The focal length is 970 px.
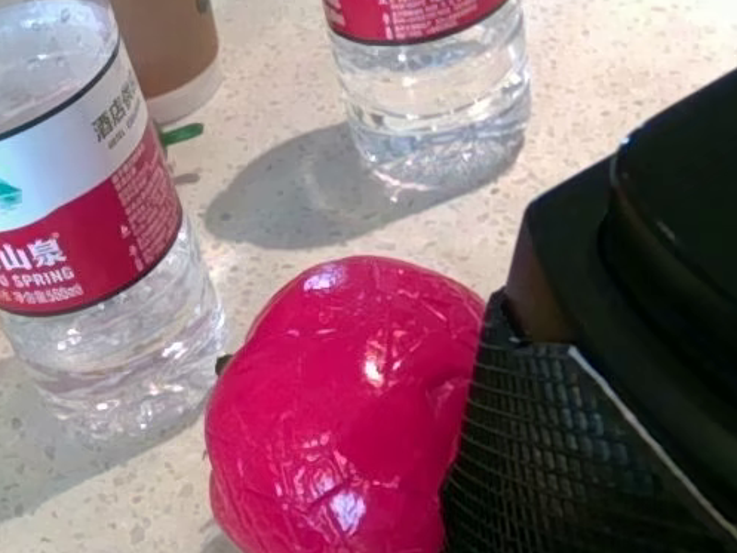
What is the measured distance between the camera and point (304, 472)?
202 millimetres

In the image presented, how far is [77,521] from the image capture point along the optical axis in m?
0.270

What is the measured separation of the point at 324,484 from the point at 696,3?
284mm

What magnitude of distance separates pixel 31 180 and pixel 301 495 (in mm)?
96

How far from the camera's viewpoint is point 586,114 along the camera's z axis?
0.368 meters

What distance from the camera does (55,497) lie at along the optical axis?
0.911ft

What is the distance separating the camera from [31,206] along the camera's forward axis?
0.732ft

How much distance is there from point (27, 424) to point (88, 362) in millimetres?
56

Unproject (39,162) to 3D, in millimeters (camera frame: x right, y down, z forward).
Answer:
(-77, -27, 217)

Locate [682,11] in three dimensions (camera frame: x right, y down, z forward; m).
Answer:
(0.119, -0.103, 0.400)

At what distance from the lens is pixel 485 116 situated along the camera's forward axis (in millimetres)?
341

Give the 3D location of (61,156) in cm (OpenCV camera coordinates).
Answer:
(-7.2, -2.8, 22.0)

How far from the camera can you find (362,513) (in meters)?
0.201

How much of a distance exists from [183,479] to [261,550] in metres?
0.068

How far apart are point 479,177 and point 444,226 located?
0.085 feet

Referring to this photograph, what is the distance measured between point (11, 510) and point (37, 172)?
115 mm

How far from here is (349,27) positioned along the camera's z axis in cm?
31.4

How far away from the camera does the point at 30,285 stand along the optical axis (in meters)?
0.239
